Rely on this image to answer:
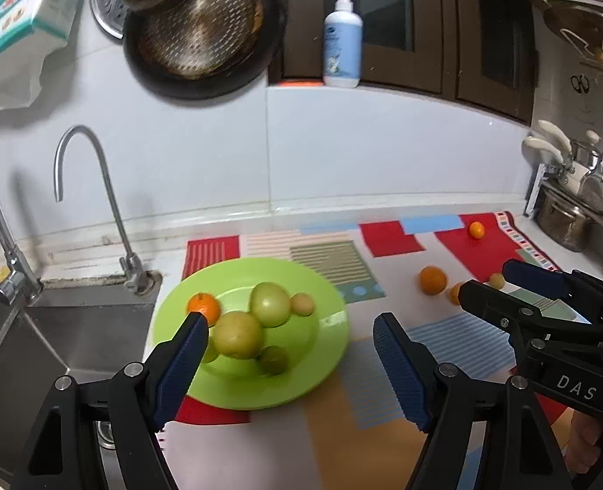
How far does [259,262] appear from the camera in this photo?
1.210ft

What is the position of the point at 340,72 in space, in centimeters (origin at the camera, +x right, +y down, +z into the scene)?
(6.4, -26.8, 35.4)

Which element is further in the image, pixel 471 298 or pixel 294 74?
pixel 294 74

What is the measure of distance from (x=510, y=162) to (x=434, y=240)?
340 millimetres

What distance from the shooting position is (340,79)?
362 mm

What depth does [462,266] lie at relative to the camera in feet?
1.297

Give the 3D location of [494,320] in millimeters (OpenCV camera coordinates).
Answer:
(99, 38, 108)

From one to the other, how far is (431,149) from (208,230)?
432 millimetres

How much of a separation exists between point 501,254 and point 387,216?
0.815 ft

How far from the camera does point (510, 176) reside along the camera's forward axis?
0.524 m

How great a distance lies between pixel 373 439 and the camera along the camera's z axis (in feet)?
0.604

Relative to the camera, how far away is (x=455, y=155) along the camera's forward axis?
18.23 inches

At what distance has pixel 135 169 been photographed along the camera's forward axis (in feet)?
1.164

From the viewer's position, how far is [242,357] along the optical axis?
0.776ft

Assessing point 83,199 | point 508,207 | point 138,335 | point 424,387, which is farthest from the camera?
point 508,207

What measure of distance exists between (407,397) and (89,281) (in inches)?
19.29

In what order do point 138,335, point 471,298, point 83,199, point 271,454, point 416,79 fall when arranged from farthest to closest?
point 416,79 → point 83,199 → point 138,335 → point 271,454 → point 471,298

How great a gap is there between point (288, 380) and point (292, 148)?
32.4cm

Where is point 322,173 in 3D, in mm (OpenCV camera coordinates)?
(35, -118, 433)

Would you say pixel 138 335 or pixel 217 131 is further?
pixel 217 131

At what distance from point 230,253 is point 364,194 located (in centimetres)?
25.5

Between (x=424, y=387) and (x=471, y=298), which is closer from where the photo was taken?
(x=424, y=387)

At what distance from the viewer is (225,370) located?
9.36 inches
